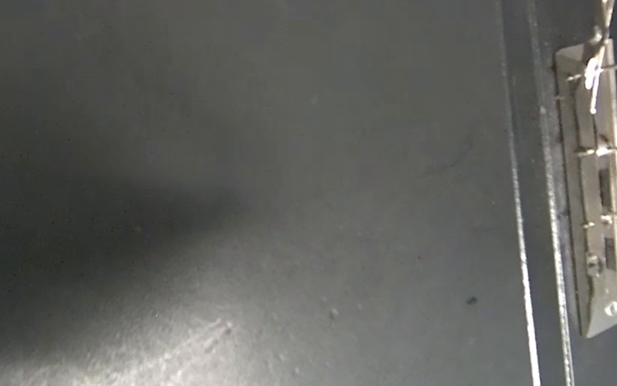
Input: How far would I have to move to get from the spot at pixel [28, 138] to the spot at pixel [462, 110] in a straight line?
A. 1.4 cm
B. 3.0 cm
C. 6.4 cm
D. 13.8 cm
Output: D.
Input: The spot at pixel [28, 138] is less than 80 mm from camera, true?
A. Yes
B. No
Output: B.
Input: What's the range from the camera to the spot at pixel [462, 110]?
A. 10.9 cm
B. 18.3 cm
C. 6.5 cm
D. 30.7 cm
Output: B.
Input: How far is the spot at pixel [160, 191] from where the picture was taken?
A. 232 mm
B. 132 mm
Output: B.
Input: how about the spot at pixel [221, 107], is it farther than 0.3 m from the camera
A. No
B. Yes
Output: A.
